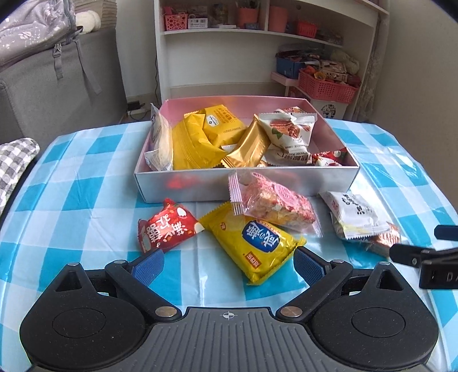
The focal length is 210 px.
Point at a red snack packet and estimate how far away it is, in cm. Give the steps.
Location: (174, 225)
Endpoints: (157, 213), (176, 245)
Size in the image = sqrt((176 - 157)**2 + (245 - 213)**2) = 37 px
True size ~ 3.3 cm
Distance from the camera = focal length * true size / size in the image = 210 * 3.3 / 37 = 18.7 cm
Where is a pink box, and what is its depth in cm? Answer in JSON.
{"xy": [193, 185], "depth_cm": 21.8}
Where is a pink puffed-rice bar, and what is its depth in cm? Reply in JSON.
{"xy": [268, 200], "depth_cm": 17.4}
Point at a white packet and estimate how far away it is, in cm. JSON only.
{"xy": [358, 220], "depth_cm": 18.4}
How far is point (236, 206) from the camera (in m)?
0.17
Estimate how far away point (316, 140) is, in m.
0.32
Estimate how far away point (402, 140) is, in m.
0.77
